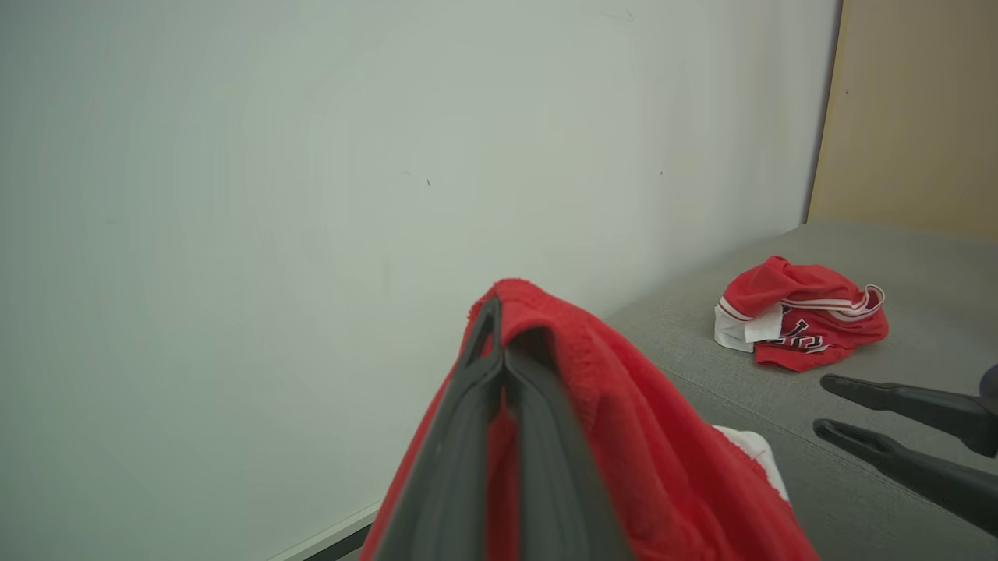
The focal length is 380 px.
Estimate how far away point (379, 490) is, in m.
0.651
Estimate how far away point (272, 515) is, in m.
0.554
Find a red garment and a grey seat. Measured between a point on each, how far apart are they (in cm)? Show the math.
Red garment: pixel (833, 312), depth ≈ 47.4 cm
Grey seat: pixel (868, 520), depth ≈ 36.1 cm
Offset across the image ≈ 21.5 cm
Depth offset = 47.4 - 36.1 = 11.3 cm
Straight-line distance = √(offset across the image² + depth offset²) = √(21.5² + 11.3²) = 24.3 cm
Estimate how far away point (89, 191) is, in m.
0.354
